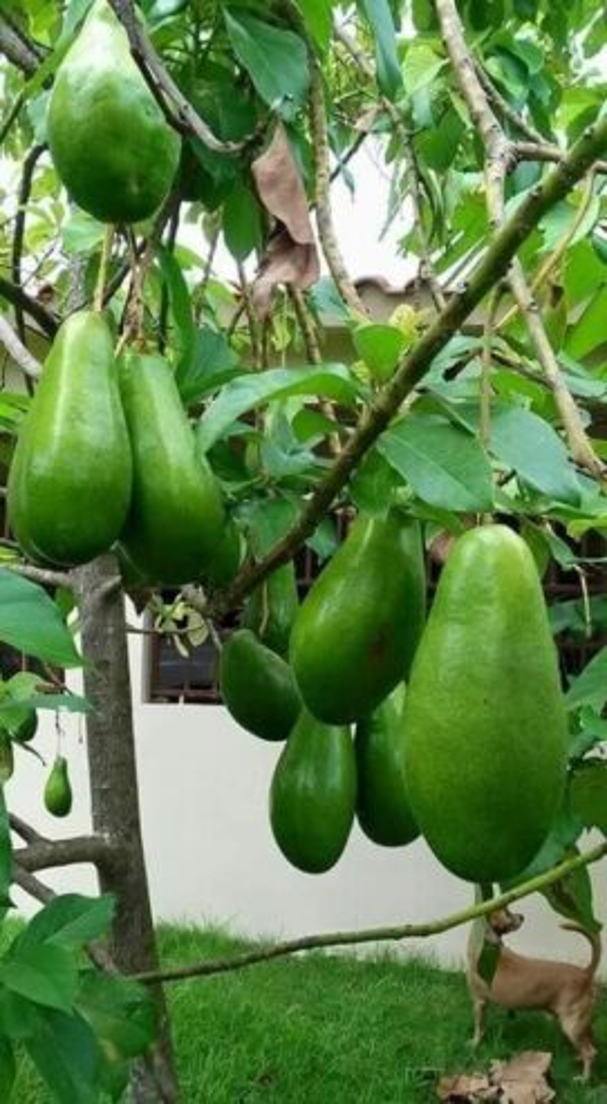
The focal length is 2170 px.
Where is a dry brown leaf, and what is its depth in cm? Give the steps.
Location: (287, 222)
Endpoints: (267, 312), (278, 124)
Apparent size = √((278 − 267)² + (312 − 124)²) = 188 px
Actual size ≈ 13.8 cm
Distance from the camera = focal length × actual size / apparent size = 2170 × 13.8 / 188 = 159.3 cm
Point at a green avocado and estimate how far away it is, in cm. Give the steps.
Location: (484, 713)
Endpoints: (484, 878), (489, 525)
Apparent size = √((489 − 484)² + (878 − 525)²) = 353 px
Actual size ≈ 20.2 cm
Distance from the camera = focal length × actual size / apparent size = 2170 × 20.2 / 353 = 124.2 cm
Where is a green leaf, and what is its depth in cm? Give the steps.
Location: (272, 390)
Endpoints: (200, 419), (348, 372)
Apparent size = √((348 − 200)² + (419 − 372)²) = 155 px
Actual size ≈ 9.9 cm
Distance from the camera = focal length × actual size / apparent size = 2170 × 9.9 / 155 = 138.6 cm
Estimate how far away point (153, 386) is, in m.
1.479
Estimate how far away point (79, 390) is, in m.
1.423
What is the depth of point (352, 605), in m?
1.435
